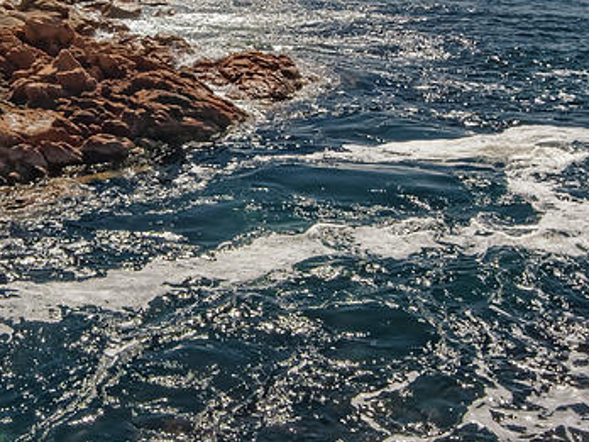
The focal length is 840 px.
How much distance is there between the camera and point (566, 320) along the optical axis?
19.3 metres

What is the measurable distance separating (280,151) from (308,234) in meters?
6.47

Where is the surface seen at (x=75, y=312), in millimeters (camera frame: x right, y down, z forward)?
(-4776, 2002, 18037)

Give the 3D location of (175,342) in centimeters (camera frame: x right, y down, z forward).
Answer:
(-246, 246, 1719)

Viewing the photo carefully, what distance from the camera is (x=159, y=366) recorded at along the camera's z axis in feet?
53.7

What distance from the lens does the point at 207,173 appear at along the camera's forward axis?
86.0 ft

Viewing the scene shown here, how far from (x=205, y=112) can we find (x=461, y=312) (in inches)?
537

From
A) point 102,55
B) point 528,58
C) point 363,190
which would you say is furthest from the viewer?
point 528,58

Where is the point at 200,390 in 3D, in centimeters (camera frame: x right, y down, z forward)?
(-177, 309, 1574)

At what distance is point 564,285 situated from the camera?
20833 mm

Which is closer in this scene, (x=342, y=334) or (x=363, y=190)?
(x=342, y=334)

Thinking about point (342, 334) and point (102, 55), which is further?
point (102, 55)

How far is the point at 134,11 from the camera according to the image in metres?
47.3

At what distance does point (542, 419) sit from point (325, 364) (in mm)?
3803

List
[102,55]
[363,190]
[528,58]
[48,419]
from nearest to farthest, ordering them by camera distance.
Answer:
1. [48,419]
2. [363,190]
3. [102,55]
4. [528,58]

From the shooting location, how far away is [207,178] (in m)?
25.8

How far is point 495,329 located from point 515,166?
1090 cm

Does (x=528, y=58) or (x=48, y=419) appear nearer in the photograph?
(x=48, y=419)

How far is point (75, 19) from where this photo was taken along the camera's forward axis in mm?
39854

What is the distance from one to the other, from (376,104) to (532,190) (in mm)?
9515

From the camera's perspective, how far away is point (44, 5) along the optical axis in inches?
1572

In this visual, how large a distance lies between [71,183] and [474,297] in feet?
38.8

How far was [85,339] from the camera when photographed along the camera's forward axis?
17.1m
